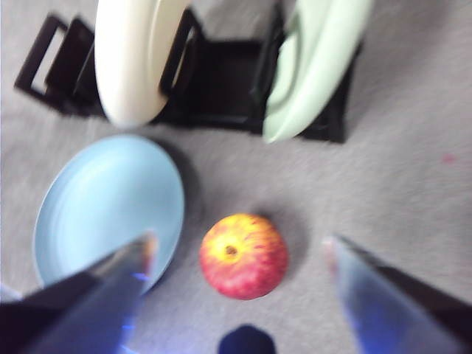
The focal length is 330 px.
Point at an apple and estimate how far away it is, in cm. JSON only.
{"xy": [244, 255], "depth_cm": 25.6}
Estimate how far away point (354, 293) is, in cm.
11.3
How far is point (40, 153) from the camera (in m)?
0.470
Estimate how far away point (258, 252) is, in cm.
25.3
